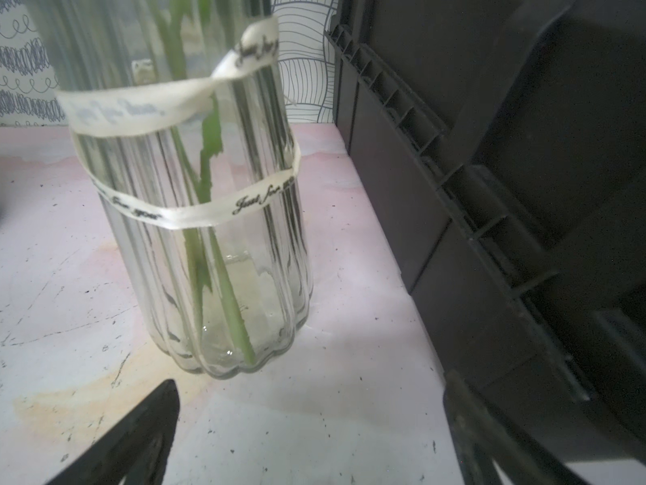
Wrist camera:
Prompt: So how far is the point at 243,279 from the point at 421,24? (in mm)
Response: 180 mm.

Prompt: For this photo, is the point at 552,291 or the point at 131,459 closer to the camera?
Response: The point at 131,459.

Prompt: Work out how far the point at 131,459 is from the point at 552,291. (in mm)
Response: 133 mm.

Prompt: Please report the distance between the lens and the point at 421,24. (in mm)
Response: 170 mm.

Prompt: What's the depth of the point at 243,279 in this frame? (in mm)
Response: 110 mm.

